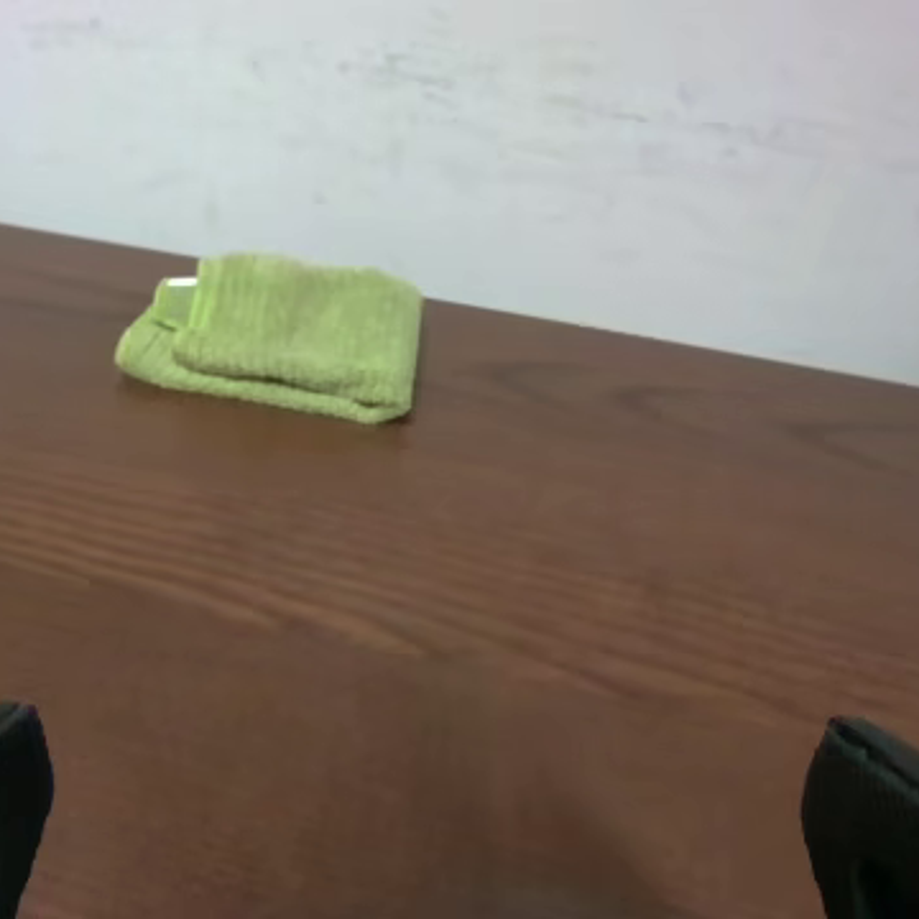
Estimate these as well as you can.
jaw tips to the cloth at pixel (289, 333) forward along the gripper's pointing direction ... 39 cm
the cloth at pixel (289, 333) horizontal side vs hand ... Left
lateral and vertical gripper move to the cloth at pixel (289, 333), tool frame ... Left 8 cm; down 7 cm
